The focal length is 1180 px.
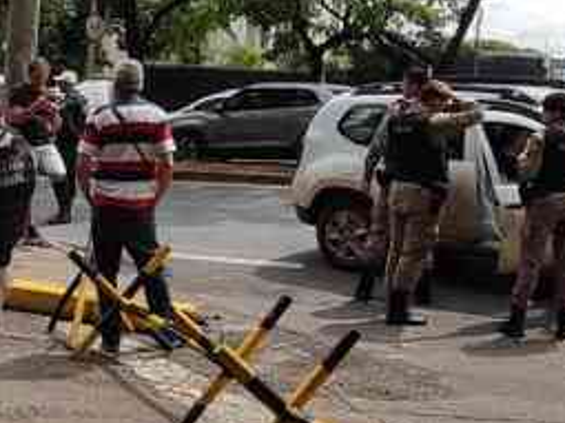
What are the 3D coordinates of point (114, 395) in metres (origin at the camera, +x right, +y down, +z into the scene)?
(-0.87, 0.94, 6.07)

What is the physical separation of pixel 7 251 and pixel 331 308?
4.40m

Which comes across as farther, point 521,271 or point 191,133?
point 191,133

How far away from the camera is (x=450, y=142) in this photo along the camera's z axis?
342 inches

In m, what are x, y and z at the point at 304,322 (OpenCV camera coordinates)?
(0.13, 0.75, 8.20)

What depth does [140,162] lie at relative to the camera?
664 centimetres

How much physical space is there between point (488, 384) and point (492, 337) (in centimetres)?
114

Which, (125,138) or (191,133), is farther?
(191,133)

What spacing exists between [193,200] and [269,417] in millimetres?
9256

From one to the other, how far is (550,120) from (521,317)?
1.26m

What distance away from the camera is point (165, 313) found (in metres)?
6.58

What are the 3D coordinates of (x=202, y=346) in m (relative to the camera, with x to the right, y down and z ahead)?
(-0.32, 0.52, 4.64)

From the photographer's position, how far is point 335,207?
10.0 metres

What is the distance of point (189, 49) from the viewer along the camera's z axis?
110 feet

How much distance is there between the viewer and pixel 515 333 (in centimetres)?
782

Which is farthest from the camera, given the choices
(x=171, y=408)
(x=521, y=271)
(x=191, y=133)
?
(x=191, y=133)

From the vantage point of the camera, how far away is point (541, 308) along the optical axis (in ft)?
29.0

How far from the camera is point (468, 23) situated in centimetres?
2072

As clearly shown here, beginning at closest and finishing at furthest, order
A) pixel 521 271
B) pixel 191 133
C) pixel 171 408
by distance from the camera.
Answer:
1. pixel 171 408
2. pixel 521 271
3. pixel 191 133

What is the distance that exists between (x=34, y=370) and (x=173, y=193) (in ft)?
30.4

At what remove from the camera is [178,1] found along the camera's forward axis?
794 inches

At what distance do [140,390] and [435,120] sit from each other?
2.86 metres
